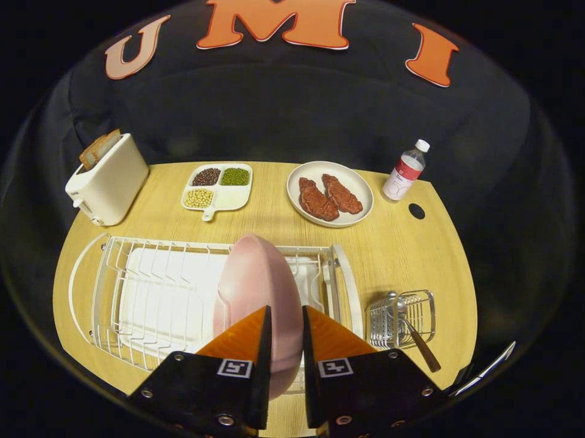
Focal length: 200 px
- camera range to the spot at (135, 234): 0.319 metres
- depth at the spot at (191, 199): 0.381 metres
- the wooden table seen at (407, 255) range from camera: 0.356 metres
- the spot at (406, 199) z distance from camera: 0.460 metres
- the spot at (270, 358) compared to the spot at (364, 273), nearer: the spot at (270, 358)
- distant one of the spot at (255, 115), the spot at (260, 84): the spot at (255, 115)
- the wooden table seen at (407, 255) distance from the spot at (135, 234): 0.566 metres
